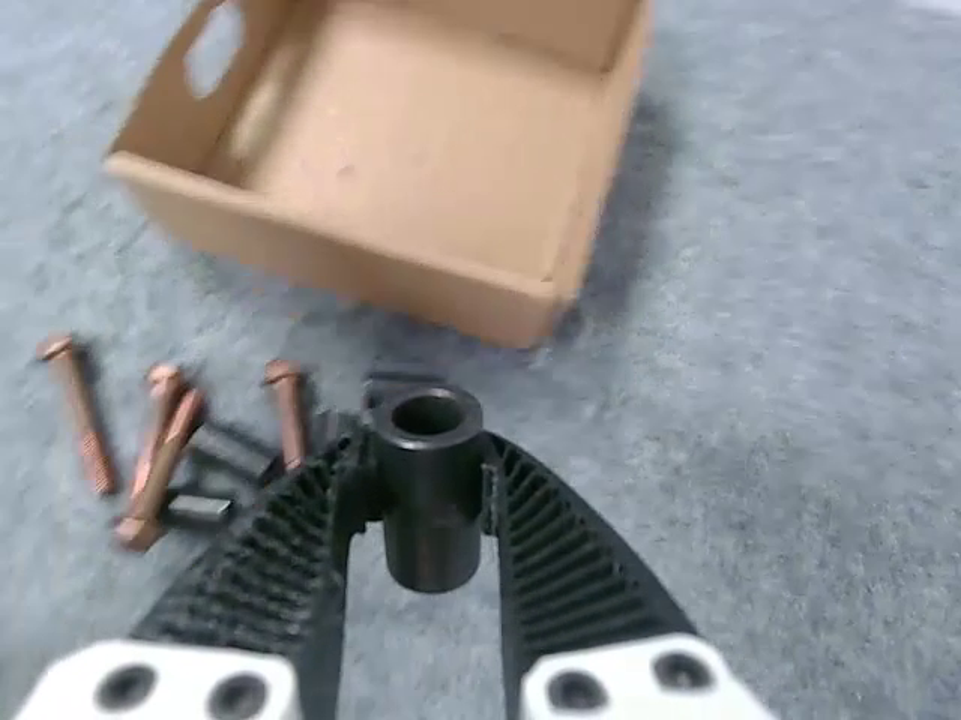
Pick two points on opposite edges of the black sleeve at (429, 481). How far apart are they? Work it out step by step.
Actual size ≈ 1.9 cm
Opposite edges: (382, 483), (482, 479)
Size in the image = √((482 - 382)² + (483 - 479)²) = 100 px
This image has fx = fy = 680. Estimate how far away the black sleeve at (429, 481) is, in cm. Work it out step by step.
Depth = focal length × actual size / size in the image = 680 × 1.9 / 100 = 12.9 cm
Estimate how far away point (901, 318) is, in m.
0.331
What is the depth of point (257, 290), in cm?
32.7
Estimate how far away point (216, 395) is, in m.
0.311
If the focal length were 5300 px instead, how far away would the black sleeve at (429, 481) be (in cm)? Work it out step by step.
Depth = focal length × actual size / size in the image = 5300 × 1.9 / 100 = 100.7 cm
